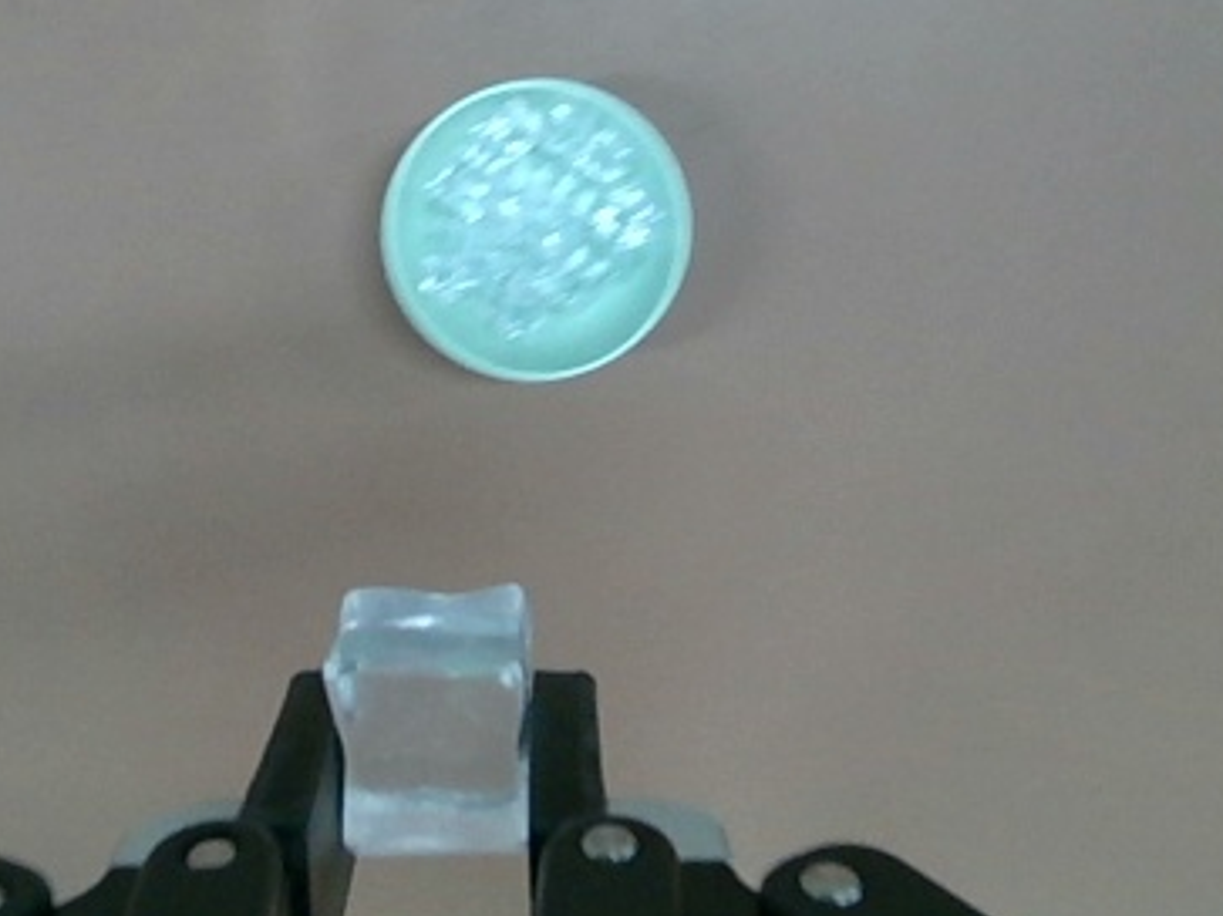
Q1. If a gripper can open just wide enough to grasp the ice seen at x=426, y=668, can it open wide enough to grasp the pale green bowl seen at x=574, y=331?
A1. No

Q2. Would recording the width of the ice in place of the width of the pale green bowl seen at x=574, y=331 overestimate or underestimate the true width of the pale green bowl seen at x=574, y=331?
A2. Underestimate

